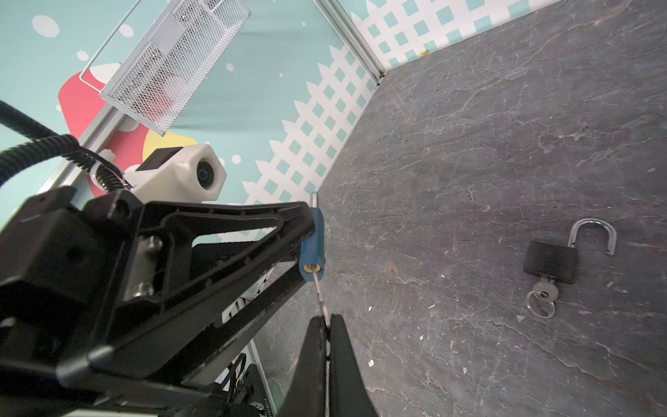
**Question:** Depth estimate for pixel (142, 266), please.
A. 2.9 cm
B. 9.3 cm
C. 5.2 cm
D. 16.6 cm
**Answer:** B. 9.3 cm

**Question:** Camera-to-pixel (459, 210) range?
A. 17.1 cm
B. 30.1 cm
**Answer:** B. 30.1 cm

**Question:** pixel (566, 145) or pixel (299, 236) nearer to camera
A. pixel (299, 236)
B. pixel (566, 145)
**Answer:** A. pixel (299, 236)

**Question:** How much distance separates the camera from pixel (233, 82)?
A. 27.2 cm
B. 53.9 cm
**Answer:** B. 53.9 cm

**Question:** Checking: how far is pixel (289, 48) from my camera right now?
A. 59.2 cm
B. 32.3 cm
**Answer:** A. 59.2 cm

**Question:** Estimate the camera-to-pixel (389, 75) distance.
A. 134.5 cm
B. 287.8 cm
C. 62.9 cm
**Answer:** C. 62.9 cm

